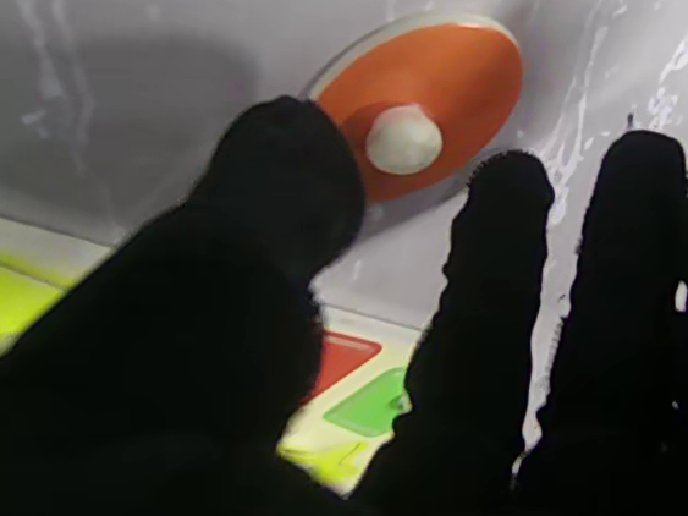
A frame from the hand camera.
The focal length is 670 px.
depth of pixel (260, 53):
4.7 in
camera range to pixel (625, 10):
4.7 in
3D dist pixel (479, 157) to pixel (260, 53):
2.2 in
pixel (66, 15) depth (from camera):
4.3 in
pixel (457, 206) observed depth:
6.4 in
